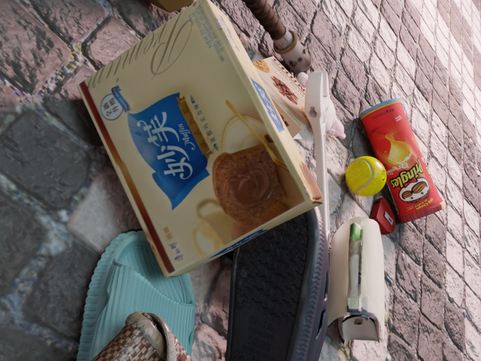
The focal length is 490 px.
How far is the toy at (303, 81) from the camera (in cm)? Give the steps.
Edges: (298, 74), (344, 138)
Real span across the view: about 12.6 cm
Apparent span = sqrt((344 - 298)^2 + (138 - 74)^2) = 79 px
Depth = focal length * real span / apparent span = 490 * 12.6 / 79 = 78.2 cm
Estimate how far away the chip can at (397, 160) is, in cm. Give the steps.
Edges: (379, 103), (423, 217)
Real span across the view: about 22.2 cm
Apparent span = sqrt((423 - 379)^2 + (217 - 103)^2) = 122 px
Depth = focal length * real span / apparent span = 490 * 22.2 / 122 = 89.2 cm
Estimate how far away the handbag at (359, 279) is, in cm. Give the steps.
Edges: (355, 217), (358, 340)
Real span across the view: about 15.9 cm
Apparent span = sqrt((358 - 355)^2 + (340 - 217)^2) = 123 px
Depth = focal length * real span / apparent span = 490 * 15.9 / 123 = 63.3 cm
